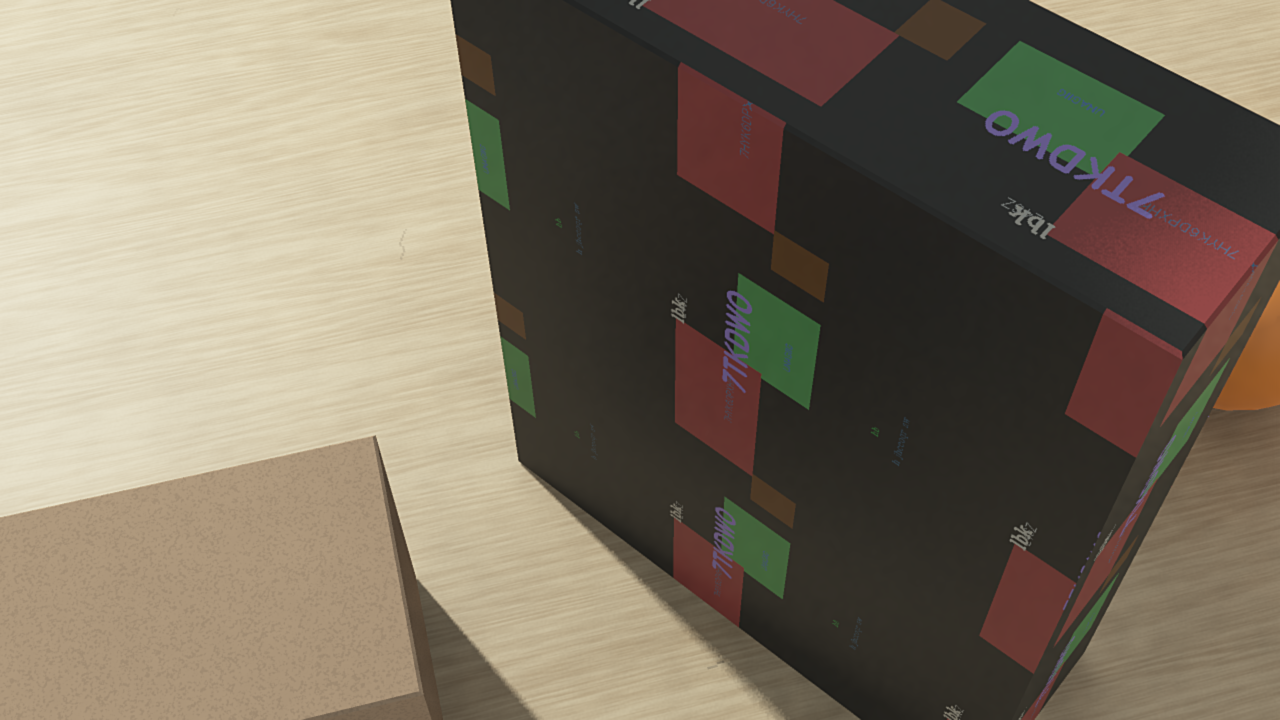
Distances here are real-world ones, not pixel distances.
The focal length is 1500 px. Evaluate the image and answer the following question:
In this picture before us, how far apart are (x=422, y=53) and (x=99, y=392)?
0.183 m

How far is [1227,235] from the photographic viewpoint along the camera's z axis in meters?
0.254

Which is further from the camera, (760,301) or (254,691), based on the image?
(254,691)

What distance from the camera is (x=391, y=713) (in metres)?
0.346

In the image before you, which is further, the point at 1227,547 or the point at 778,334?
the point at 1227,547

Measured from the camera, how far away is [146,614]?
0.355m

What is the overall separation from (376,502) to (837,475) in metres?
0.115

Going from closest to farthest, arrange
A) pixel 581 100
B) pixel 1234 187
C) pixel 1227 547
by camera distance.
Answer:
pixel 1234 187
pixel 581 100
pixel 1227 547

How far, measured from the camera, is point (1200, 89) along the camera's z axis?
0.274 meters

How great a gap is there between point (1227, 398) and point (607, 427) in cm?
18.8

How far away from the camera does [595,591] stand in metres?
0.444

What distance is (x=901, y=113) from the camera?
27.2 centimetres

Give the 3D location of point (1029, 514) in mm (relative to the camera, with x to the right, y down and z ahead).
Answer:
(77, 31, 297)

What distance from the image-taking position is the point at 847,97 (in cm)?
27.4

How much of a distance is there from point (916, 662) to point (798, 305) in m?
0.115

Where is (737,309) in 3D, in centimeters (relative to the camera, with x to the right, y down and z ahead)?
(2.1, -1.1, 32.2)

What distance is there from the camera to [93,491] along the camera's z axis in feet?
1.530

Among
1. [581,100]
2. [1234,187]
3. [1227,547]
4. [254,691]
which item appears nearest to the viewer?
[1234,187]

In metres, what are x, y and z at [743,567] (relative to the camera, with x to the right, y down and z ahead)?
(0.028, 0.056, 0.406)

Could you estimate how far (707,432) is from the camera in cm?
36.9

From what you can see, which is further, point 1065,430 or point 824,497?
point 824,497

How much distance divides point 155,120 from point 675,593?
275 mm

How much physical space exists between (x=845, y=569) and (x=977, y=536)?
5.7cm
